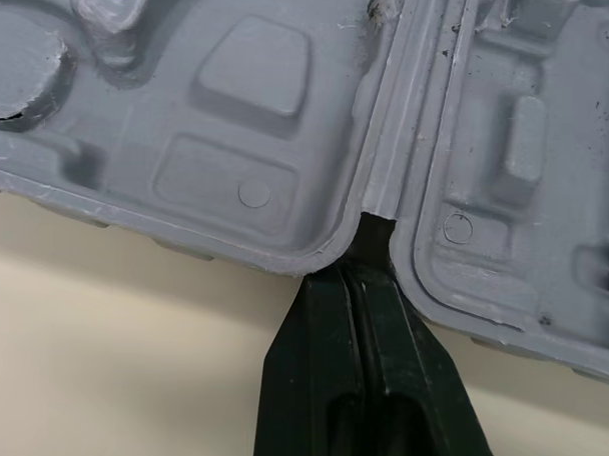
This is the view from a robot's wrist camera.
Report the point-to-point distance between the surface at x=483, y=234 and the surface at x=445, y=273. I need it in metres.
0.022
Out of the surface at x=196, y=6 and the surface at x=445, y=273, which is closer in?
surface at x=445, y=273
Depth to the surface at x=517, y=35, please. I need it in metres.
0.121
What's the distance from my viewpoint to the surface at x=157, y=15 in metres?
0.100
In this picture, how far from the camera is the surface at x=267, y=125 in metres?
0.102
